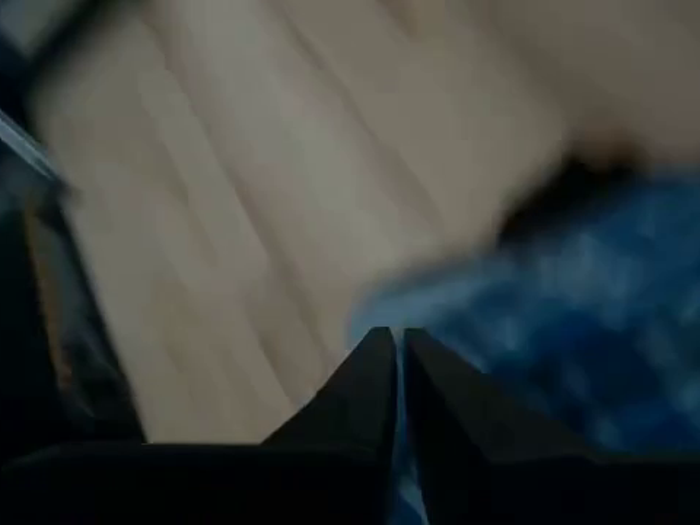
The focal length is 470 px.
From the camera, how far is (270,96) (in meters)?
0.432

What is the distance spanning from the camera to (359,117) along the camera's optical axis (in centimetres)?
39.1

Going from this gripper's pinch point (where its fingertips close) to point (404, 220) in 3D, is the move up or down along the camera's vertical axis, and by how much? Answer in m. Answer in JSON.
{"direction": "up", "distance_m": 0.051}

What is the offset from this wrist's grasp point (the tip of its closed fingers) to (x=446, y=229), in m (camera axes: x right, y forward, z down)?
(0.060, 0.236, -0.043)

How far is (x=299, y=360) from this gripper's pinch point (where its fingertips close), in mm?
276

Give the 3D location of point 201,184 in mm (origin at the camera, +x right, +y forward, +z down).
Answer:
(-141, 448, -74)

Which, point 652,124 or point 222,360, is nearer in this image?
point 652,124

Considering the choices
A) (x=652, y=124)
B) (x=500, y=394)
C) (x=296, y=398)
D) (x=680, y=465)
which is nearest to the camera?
(x=680, y=465)

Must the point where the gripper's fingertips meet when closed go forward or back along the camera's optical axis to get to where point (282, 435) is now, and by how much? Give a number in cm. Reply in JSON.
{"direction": "back", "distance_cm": 4.8}

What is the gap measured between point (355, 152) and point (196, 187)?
165mm

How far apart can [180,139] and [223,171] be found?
7.1 cm

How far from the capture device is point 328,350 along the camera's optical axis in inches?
14.40

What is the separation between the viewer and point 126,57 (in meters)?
0.524

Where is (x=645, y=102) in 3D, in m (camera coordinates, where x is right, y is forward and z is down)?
(0.193, 0.306, -0.104)

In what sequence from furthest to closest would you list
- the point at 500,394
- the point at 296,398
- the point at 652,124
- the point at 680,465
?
the point at 296,398 > the point at 652,124 > the point at 500,394 > the point at 680,465

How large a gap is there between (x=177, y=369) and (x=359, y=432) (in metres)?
0.401

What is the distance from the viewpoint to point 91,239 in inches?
19.60

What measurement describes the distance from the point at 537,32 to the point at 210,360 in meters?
0.367

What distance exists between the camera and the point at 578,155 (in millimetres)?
317

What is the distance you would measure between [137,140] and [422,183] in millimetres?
317

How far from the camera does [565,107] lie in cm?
32.6

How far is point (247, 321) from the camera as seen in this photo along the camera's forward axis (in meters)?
0.401

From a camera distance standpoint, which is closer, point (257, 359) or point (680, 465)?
point (680, 465)

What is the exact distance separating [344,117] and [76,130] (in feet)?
1.123

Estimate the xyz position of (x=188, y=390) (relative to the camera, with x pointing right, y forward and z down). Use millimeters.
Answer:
(-142, 413, 112)

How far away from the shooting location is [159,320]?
441 mm
